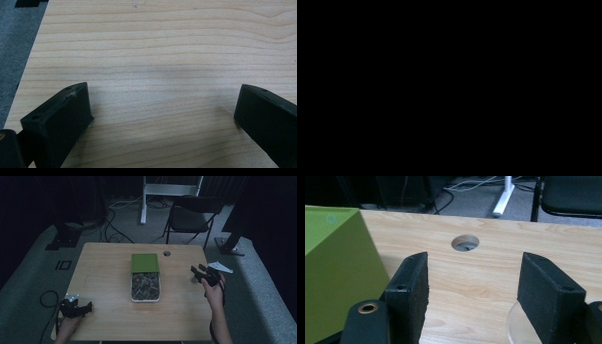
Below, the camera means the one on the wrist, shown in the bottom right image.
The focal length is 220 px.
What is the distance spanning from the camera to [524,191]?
177.2 centimetres

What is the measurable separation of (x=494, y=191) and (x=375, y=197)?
96.0cm

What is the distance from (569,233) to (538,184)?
534 mm

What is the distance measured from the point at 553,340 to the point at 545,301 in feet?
0.043

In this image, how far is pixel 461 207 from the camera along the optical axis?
1753 mm

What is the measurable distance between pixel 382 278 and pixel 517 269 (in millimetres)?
198

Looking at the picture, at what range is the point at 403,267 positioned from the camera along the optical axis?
0.282 feet

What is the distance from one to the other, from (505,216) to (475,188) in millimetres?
570

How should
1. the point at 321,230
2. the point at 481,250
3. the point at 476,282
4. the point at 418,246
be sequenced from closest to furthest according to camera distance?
the point at 321,230, the point at 476,282, the point at 481,250, the point at 418,246

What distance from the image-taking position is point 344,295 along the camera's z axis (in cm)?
25.3

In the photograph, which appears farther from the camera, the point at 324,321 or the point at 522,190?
the point at 522,190

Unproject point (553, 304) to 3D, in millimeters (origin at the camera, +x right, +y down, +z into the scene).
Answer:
(33, 15, 73)

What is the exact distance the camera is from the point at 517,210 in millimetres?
1578

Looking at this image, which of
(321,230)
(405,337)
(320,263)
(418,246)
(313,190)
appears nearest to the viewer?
(405,337)

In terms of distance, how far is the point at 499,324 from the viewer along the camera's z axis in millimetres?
267

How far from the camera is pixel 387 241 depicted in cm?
43.4

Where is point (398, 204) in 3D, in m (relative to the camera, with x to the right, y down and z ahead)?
(-0.393, -0.401, 1.597)

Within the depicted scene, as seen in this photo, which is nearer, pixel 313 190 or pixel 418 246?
pixel 418 246

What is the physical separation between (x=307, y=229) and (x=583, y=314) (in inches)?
10.95

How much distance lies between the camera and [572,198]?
0.788 metres

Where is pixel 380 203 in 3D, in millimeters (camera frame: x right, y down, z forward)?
(-505, -393, 1533)

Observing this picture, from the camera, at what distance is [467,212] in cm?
168.8

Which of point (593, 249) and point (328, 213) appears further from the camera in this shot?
point (593, 249)
